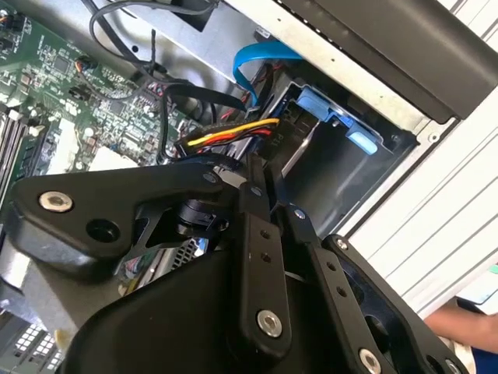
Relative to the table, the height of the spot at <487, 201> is 0 millimeters.
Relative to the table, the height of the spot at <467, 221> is 0 millimeters.
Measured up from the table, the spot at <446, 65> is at 167 millimeters.
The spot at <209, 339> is 264 millimeters above the table.
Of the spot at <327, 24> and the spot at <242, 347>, the spot at <327, 24> is lower.
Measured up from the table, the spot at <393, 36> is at 166 millimeters.
